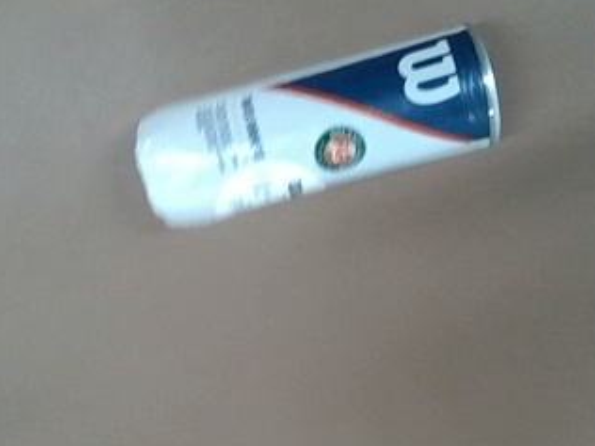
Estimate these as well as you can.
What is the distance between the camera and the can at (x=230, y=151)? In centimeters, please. 41.9 centimeters from the camera.
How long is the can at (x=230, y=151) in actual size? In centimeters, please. 20.9 centimeters end to end.
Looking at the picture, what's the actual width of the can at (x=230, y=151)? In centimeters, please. About 6.9 centimeters across.
